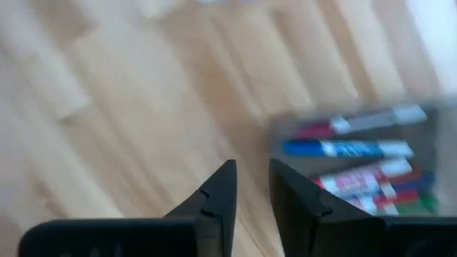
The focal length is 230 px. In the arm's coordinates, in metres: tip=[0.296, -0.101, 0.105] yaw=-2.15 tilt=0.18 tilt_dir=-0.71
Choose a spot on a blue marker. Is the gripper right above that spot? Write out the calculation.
Blue marker: pixel (315, 148)
Where the gripper would land: (239, 126)
Error right in the image ~ 0.072 m
Error up in the image ~ -0.021 m
Image right, in the arm's axes = (cos(yaw), sin(yaw)) = (cos(-2.15), sin(-2.15)) = (-0.547, -0.837)
Image up, in the arm's axes = (-sin(yaw), cos(yaw)) = (0.837, -0.547)
Move = error right * image right + error up * image up = 0.072 * (-0.547, -0.837) + (-0.021) * (0.837, -0.547) = (-0.057, -0.049) m
Target = tip + move = (0.296, -0.101) + (-0.057, -0.049) = (0.239, -0.150) m
Distance to move = sqrt((-0.057)**2 + (-0.049)**2) = 0.075 m
Lined up (within 0.02 m)? 0.075 >= 0.02, so no
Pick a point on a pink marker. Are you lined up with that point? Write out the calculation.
Pink marker: pixel (407, 114)
Where the gripper would land: (239, 126)
Error right in the image ~ 0.167 m
Error up in the image ~ 0.011 m
Image right, in the arm's axes = (cos(yaw), sin(yaw)) = (cos(-2.15), sin(-2.15)) = (-0.547, -0.837)
Image up, in the arm's axes = (-sin(yaw), cos(yaw)) = (0.837, -0.547)
Move = error right * image right + error up * image up = 0.167 * (-0.547, -0.837) + 0.011 * (0.837, -0.547) = (-0.082, -0.146) m
Target = tip + move = (0.296, -0.101) + (-0.082, -0.146) = (0.214, -0.247) m
Distance to move = sqrt((-0.082)**2 + (-0.146)**2) = 0.167 m
Lined up (within 0.02 m)? 0.167 >= 0.02, so no
